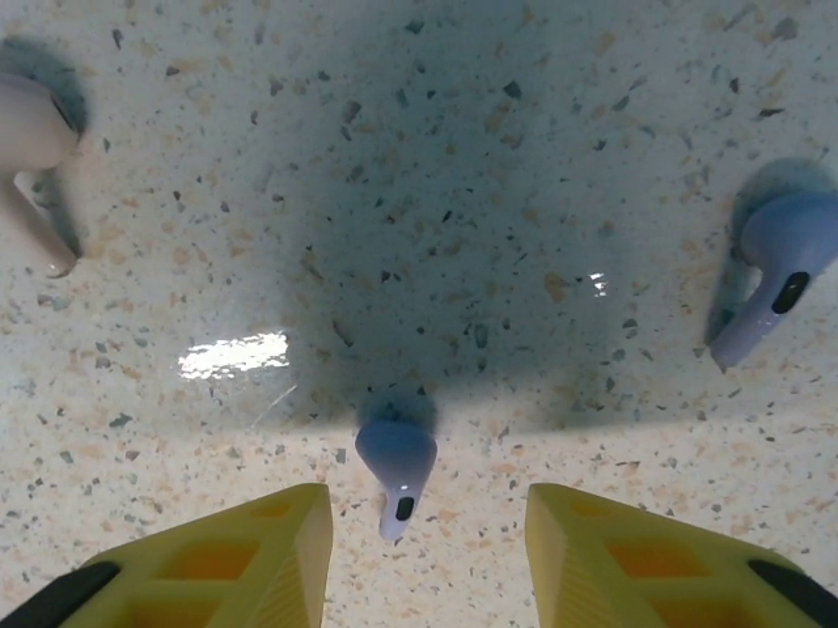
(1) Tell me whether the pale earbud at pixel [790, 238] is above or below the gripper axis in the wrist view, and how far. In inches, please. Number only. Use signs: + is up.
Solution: 1.9
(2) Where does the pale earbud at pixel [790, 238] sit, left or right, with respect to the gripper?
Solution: right
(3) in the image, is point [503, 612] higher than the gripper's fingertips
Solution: no
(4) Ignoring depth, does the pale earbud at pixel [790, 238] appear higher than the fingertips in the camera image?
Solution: yes
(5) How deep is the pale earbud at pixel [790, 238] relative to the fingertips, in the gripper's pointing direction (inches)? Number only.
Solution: 0.4
